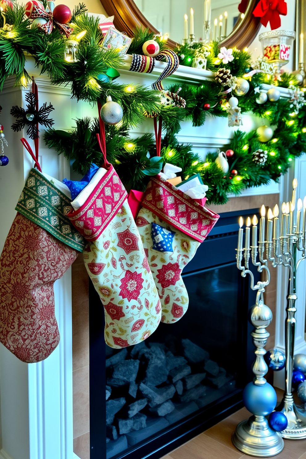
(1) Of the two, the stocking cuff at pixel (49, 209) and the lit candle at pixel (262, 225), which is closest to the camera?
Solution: the stocking cuff
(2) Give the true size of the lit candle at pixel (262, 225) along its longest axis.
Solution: 0.11m
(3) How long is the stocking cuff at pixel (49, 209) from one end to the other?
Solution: 0.19m
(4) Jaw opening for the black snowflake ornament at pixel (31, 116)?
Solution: 0.10m
